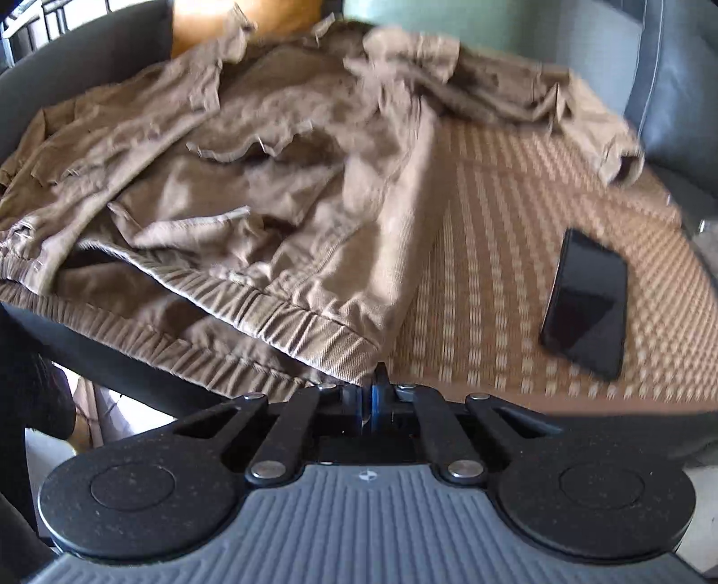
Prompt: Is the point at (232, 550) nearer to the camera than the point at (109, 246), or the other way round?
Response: The point at (232, 550)

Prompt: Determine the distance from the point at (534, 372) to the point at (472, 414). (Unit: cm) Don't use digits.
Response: Fourteen centimetres

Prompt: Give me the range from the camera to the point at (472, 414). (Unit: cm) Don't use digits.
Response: Eight centimetres

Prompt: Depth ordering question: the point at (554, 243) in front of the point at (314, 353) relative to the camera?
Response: No

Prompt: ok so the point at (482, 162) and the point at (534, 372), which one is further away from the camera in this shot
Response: The point at (482, 162)

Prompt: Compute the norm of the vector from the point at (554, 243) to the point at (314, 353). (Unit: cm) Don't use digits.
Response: Twenty-three centimetres

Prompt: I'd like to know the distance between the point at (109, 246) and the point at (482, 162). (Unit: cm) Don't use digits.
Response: Thirty-six centimetres

